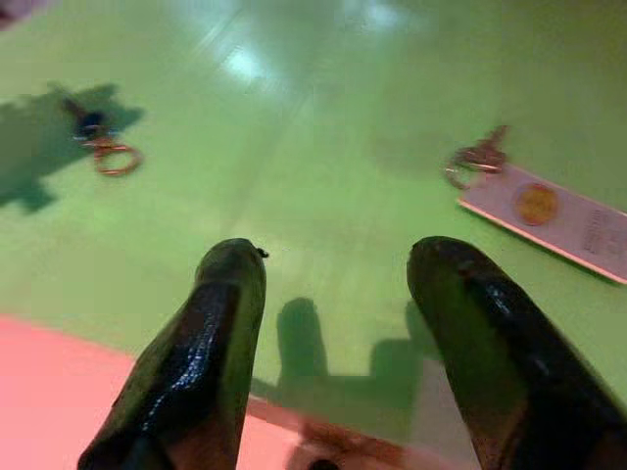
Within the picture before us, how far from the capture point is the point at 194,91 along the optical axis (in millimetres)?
249

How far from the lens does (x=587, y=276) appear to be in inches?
6.76

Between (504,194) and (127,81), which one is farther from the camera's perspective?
(127,81)

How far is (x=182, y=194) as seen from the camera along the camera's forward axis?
0.20 meters

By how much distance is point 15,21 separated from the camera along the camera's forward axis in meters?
0.30

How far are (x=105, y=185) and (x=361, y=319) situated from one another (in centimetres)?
14.6

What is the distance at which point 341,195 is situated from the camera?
0.20 metres

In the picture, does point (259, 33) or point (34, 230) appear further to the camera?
point (259, 33)

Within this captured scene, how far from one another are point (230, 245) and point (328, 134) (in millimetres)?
145

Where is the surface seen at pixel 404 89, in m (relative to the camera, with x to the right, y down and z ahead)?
(0.060, -0.093, 0.252)

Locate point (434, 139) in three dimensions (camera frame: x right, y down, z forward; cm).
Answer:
(7.0, -5.4, 22.3)

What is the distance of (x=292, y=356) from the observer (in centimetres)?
15.0

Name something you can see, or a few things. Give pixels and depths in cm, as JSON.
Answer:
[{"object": "key", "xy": [477, 157], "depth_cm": 21.1}]

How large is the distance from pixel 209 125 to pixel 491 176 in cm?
16.0

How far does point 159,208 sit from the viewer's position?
19.1 cm

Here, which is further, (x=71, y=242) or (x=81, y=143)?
(x=81, y=143)

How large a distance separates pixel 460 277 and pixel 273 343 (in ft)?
0.30

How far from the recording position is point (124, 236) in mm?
181
